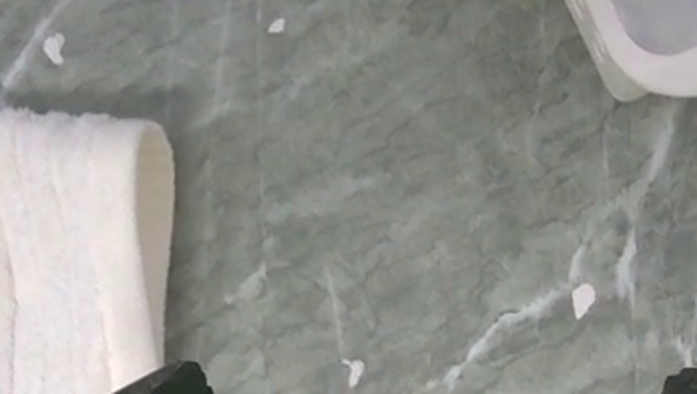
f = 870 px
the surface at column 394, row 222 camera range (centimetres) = 28.5
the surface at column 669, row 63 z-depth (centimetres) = 19.1
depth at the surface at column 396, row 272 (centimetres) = 28.4
